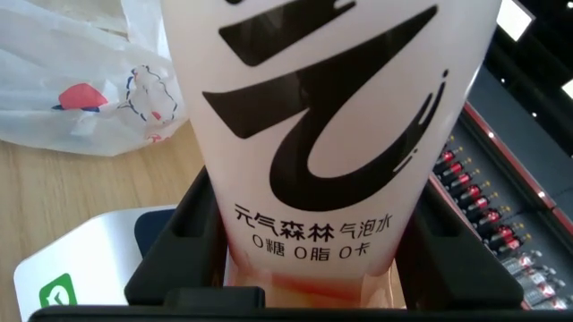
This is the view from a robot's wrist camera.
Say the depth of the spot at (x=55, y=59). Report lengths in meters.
0.183
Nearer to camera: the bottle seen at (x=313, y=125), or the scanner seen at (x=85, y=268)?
bottle
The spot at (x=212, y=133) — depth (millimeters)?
61
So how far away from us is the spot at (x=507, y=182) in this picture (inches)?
66.5
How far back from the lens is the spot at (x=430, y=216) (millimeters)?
88
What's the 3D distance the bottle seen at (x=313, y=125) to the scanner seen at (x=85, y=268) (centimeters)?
12.5
